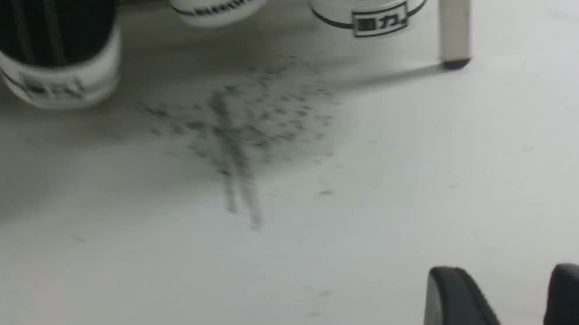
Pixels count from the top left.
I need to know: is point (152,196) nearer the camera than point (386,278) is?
No.
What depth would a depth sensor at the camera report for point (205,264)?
29.9 centimeters.
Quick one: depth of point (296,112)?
38.3 centimeters.
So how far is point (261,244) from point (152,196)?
9.2 centimeters.
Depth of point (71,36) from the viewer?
31.9 centimeters.
